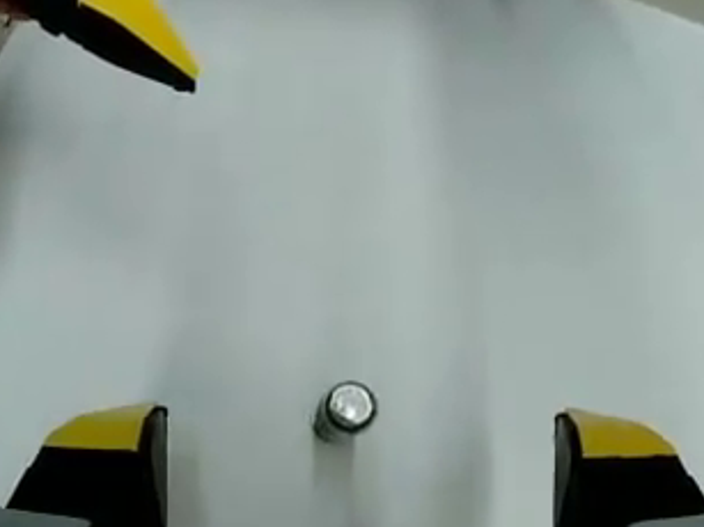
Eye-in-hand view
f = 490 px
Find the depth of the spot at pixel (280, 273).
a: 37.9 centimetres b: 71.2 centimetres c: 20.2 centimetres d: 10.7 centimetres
c

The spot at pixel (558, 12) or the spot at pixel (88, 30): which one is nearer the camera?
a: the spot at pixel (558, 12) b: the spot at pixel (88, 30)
b

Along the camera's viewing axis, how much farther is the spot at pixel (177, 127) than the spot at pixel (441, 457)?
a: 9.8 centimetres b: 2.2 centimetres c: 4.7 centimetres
c

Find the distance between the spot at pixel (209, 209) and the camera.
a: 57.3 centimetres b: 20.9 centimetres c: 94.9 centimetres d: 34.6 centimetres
b

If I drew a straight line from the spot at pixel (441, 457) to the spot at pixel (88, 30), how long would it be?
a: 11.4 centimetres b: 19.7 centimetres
b

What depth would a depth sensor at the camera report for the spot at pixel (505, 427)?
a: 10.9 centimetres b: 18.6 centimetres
b

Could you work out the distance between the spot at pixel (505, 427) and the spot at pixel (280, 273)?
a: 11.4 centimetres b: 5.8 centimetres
a

